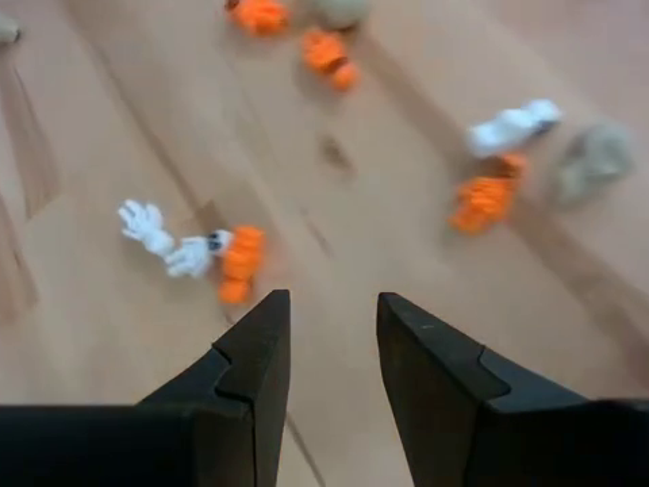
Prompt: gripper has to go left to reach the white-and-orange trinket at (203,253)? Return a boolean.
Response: true

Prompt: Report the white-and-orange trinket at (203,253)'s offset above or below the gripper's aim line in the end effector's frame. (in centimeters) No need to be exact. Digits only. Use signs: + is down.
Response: 2

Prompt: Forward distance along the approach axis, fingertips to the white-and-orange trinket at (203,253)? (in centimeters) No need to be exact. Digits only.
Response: 9

